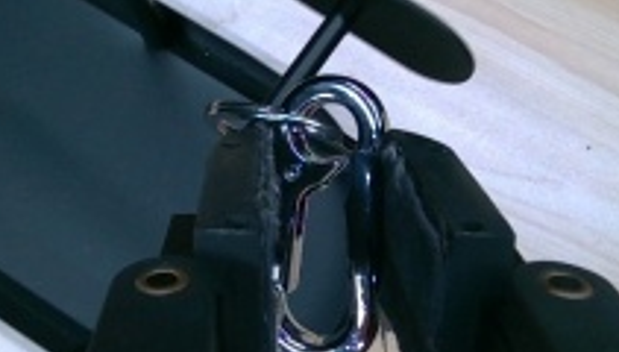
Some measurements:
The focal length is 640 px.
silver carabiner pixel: [321, 236]
